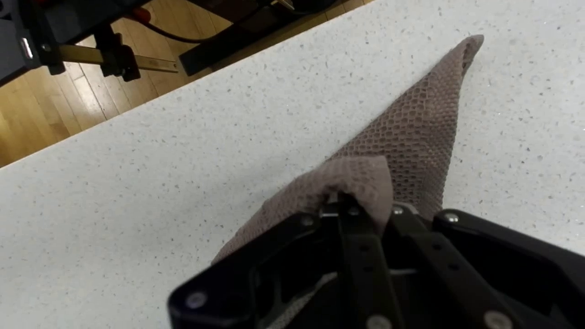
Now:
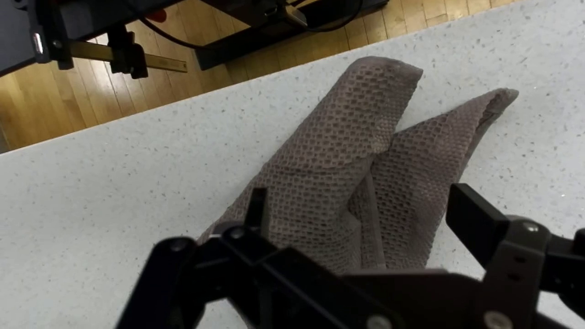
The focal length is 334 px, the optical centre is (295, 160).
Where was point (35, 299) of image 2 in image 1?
[54, 315]
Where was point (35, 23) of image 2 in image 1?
[21, 28]
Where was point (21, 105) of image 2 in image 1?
[7, 135]
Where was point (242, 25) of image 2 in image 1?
[224, 24]
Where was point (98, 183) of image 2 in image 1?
[106, 184]
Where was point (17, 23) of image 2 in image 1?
[0, 34]
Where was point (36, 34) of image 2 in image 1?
[24, 38]
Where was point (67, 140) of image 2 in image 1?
[69, 143]
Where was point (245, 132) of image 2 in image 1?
[254, 109]
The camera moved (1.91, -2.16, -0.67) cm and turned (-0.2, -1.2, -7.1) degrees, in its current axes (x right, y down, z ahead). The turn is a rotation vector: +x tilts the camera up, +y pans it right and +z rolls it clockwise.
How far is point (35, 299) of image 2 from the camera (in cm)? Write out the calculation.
Same point in image 1: (54, 315)
Lens distortion: small
Corrected for the turn = (54, 315) rotated by (0.2, 1.2, 7.1) degrees = (48, 281)
Parallax in y = 281 − 299 = -18 px
Pixels from centre = 281 − 160 = 121 px
Depth = (focal length × move down − pixels from centre × move ahead) / parallax = (334 × (-2.16) − 121 × (-0.67)) / (-18) = (-721.44 − (-81.07)) / (-18) = -640.37 / (-18) = 35.6 cm
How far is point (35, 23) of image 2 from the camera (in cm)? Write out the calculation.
Same point in image 1: (21, 28)
Lens distortion: small
Corrected for the turn = (21, 28) rotated by (0.2, 1.2, 7.1) degrees = (50, -3)
Parallax in y = -3 − 23 = -26 px
Pixels from centre = -3 − 160 = -163 px
Depth = (focal length × move down − pixels from centre × move ahead) / parallax = (334 × (-2.16) − (-163) × (-0.67)) / (-26) = (-721.44 − 109.21) / (-26) = -830.65 / (-26) = 31.9 cm
